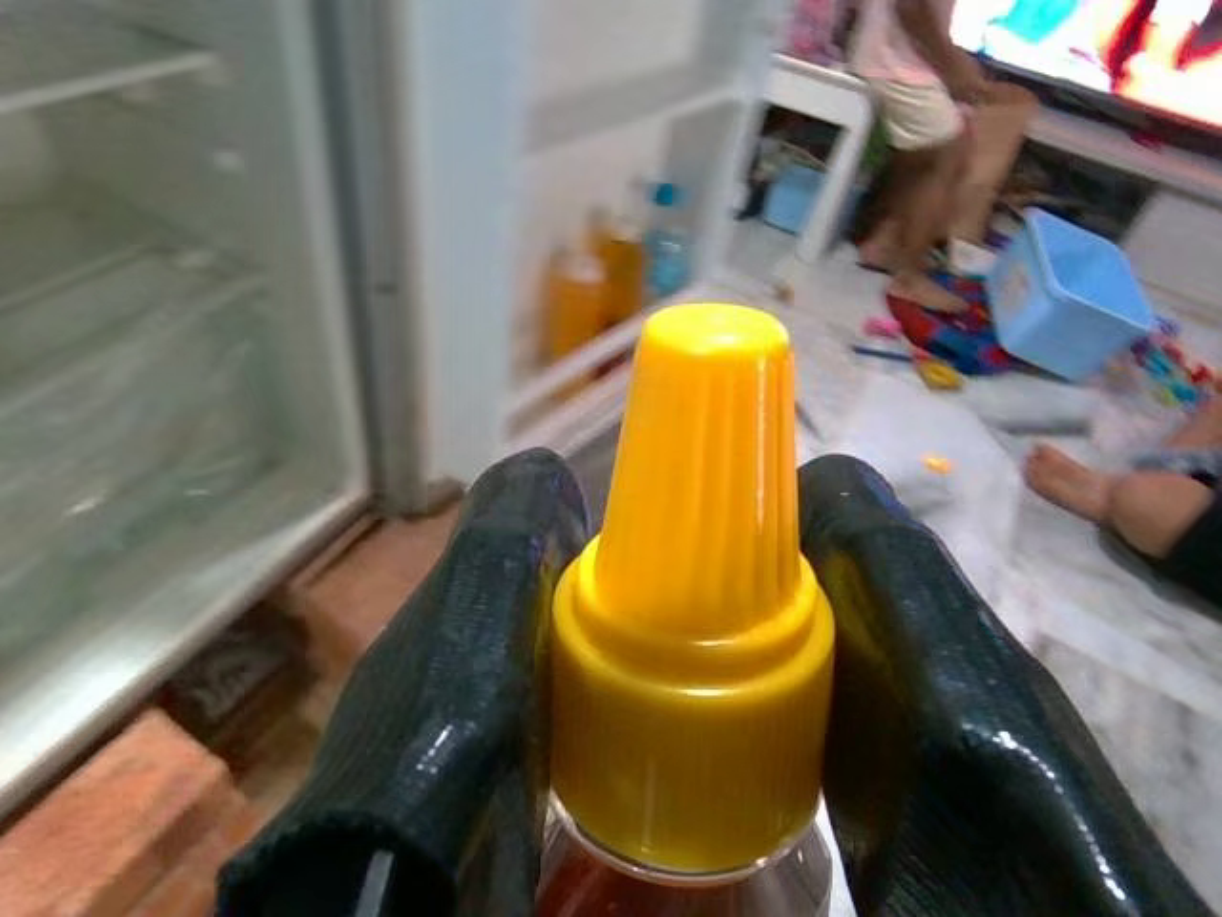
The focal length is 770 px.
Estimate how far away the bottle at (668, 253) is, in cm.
82.6
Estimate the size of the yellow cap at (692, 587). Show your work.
True size ≈ 5.5 cm
Endpoints: (692, 304), (692, 872)
Apparent size = 872 - 304 = 568 px
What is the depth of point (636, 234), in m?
0.751
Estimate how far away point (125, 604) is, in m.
0.628
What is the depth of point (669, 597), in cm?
6.5
